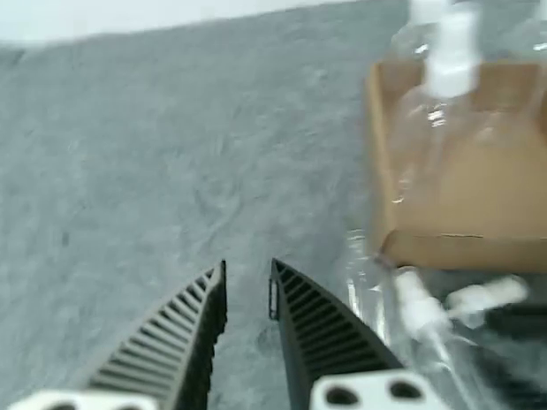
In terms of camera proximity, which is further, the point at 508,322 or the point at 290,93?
the point at 290,93

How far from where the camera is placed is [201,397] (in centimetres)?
9.4

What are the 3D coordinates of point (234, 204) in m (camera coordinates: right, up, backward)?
(-0.027, 0.000, -0.279)

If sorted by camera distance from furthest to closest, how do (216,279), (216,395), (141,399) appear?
1. (216,395)
2. (216,279)
3. (141,399)

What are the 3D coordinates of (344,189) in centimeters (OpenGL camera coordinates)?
(5.0, 1.1, -28.2)

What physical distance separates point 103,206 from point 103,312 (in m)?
0.077

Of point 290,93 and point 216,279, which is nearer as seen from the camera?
point 216,279

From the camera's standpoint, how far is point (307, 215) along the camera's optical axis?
0.898ft

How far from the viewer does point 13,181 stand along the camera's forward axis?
0.990 ft

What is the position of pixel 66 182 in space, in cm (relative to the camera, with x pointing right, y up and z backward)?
(-15.4, 1.7, -29.8)

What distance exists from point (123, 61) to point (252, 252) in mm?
223

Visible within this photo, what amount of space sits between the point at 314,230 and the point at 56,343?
176 mm

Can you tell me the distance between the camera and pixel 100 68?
35.7 cm

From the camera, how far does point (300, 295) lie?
0.361ft

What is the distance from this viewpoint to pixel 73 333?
0.245 m

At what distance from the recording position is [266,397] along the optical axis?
0.225 metres

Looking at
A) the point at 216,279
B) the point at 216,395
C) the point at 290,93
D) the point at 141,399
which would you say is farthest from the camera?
the point at 290,93

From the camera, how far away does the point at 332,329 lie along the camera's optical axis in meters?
0.093

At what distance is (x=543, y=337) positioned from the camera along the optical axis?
9.09 inches

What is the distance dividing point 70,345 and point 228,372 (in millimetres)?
99

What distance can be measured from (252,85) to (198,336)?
276mm

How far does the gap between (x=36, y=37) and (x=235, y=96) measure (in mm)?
237

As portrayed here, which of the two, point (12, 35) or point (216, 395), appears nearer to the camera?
point (216, 395)
